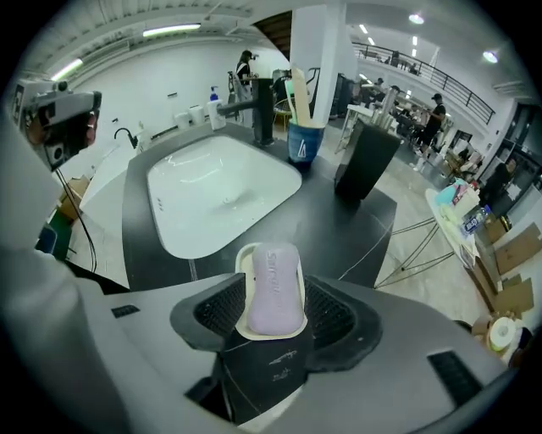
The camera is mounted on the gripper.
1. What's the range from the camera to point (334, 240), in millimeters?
179
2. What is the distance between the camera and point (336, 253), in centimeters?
16.6
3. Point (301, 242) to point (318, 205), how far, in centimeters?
7.8
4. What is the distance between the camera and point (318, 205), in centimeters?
21.7
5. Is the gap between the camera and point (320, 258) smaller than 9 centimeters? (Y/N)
N
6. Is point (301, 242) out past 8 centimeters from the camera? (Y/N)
Y
